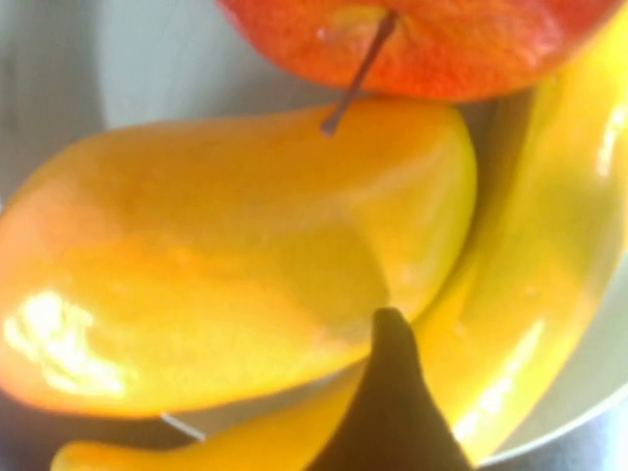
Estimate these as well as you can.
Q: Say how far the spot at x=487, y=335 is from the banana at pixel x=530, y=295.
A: 1.3 cm
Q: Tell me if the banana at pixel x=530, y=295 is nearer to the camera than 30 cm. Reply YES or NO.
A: YES
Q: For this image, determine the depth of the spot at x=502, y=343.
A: 13.9 cm
